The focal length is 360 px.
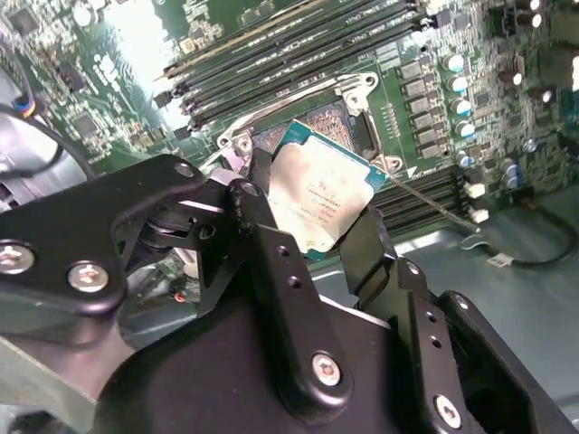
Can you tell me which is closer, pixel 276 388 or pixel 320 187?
pixel 276 388

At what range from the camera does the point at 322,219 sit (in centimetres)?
15.0

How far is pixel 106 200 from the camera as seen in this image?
0.078 meters

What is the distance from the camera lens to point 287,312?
2.72 inches

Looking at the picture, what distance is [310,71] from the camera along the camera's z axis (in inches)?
7.95

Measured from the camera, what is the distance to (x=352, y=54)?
0.199 metres

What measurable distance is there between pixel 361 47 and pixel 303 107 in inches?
1.79

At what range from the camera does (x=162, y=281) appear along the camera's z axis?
0.307 meters

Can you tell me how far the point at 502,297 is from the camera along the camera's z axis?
0.201m

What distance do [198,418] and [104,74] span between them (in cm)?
21.1

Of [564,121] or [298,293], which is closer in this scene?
[298,293]

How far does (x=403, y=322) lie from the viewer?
0.301 feet

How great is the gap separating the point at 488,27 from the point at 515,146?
0.253 feet

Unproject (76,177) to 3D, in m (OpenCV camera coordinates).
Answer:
(-0.152, -0.027, 0.254)

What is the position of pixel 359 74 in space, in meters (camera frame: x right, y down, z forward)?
(0.041, -0.080, 0.204)

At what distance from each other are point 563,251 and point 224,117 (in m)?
0.214

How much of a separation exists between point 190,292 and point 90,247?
238 millimetres

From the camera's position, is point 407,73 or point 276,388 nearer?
point 276,388

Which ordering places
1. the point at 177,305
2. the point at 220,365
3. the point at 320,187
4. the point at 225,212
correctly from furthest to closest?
the point at 177,305 → the point at 320,187 → the point at 225,212 → the point at 220,365

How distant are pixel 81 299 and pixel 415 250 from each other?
0.792 feet

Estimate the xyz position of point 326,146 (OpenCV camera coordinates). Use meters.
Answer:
(0.014, -0.026, 0.136)

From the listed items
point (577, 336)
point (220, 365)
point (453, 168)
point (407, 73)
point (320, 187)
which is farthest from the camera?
point (453, 168)

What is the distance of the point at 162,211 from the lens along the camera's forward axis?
0.099 m
